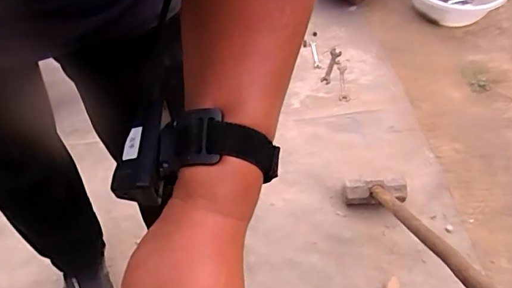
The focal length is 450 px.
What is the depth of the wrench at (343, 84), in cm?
140.8
